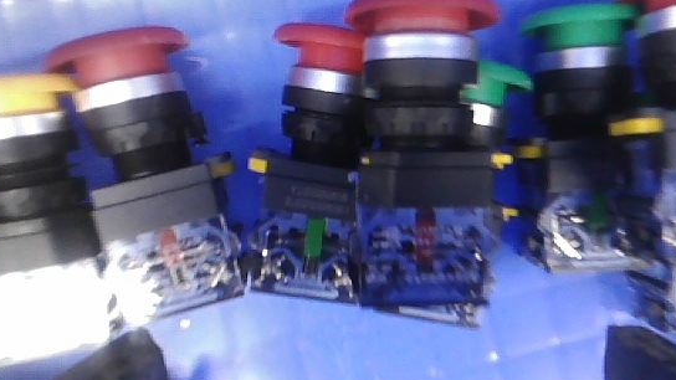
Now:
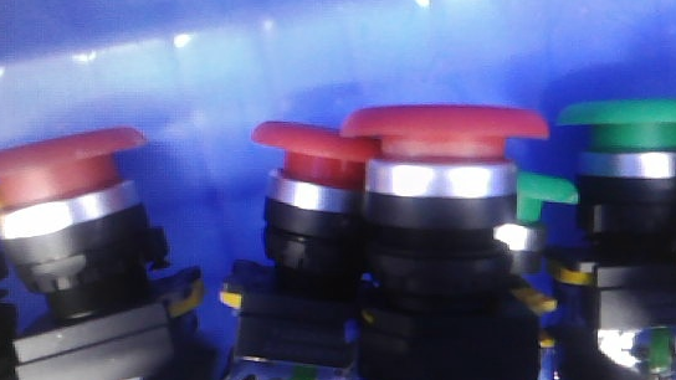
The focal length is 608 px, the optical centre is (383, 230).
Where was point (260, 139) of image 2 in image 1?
[279, 36]
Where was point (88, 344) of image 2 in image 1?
[148, 195]
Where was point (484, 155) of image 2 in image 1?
[451, 28]
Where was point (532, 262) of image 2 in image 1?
[495, 136]
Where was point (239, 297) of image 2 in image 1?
[264, 162]
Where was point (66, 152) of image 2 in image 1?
[133, 38]
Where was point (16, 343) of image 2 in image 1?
[92, 193]
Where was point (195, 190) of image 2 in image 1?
[225, 92]
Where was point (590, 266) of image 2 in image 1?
[542, 140]
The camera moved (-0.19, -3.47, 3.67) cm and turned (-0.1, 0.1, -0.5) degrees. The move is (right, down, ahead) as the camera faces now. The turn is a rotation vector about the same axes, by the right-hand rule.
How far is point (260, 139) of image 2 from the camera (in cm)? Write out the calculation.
Same point in image 1: (279, 36)
Lens distortion: small
Without the rotation = (279, 36) rotated by (0.1, -0.1, 0.5) degrees = (280, 34)
Shift in y = 34 - 139 = -105 px
Pixels from centre = 34 - 230 = -196 px
Depth = (focal length * move down - pixels from centre * move ahead) / shift = (608 * (-3.47) - (-196) * 3.67) / (-105) = (-2109.76 - (-719.32)) / (-105) = -1390.44 / (-105) = 13.2 cm
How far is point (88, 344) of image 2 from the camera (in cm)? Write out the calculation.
Same point in image 1: (148, 195)
Lens distortion: small
Without the rotation = (148, 195) rotated by (0.1, -0.1, 0.5) degrees = (147, 192)
Shift in y = 192 - 344 = -152 px
Pixels from centre = 192 - 230 = -38 px
Depth = (focal length * move down - pixels from centre * move ahead) / shift = (608 * (-3.47) - (-38) * 3.67) / (-152) = (-2109.76 - (-139.46)) / (-152) = -1970.3 / (-152) = 13.0 cm
